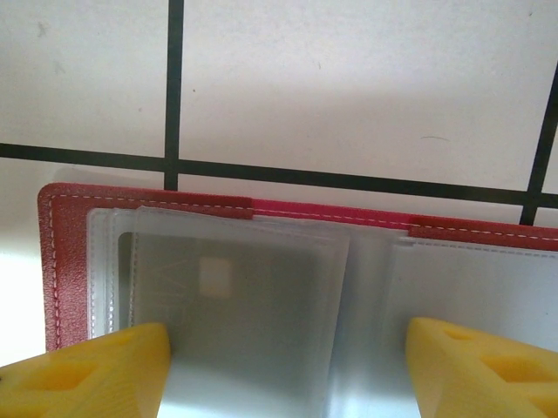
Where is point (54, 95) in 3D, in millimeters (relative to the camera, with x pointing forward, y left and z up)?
(93, 61, 32)

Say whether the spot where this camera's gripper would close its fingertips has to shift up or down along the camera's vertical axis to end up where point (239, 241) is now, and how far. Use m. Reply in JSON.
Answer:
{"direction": "up", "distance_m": 0.027}

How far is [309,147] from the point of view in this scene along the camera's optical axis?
0.093m

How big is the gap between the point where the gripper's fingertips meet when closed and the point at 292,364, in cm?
0.8

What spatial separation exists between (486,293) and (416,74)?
62 mm

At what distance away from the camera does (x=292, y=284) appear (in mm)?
91

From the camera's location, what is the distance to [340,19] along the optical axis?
3.40 inches

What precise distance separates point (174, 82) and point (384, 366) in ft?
0.320

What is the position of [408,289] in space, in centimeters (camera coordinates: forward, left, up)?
(9.3, -3.5, -2.1)

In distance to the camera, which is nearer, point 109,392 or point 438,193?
point 109,392

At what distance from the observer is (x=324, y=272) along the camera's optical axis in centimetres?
9.1

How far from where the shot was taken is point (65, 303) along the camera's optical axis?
0.098 metres

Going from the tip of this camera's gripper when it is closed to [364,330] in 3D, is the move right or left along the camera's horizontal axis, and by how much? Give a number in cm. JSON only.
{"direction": "right", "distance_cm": 2.2}

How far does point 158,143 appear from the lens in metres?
0.094

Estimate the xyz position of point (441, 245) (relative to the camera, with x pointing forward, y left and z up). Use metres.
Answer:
(0.091, -0.043, -0.009)

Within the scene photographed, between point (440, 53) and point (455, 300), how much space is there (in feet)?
0.215

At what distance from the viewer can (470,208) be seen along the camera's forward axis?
0.310ft

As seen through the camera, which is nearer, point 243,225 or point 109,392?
point 109,392

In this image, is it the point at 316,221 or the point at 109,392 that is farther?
the point at 316,221

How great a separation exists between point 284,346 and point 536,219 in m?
0.078

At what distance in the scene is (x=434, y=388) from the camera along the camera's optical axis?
7.8 cm

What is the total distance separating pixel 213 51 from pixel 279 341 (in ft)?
0.259

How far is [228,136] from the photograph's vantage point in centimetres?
9.3

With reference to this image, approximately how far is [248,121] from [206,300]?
0.162 ft

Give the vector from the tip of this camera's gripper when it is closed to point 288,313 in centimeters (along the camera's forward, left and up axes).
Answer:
(-0.1, 0.0, 0.7)
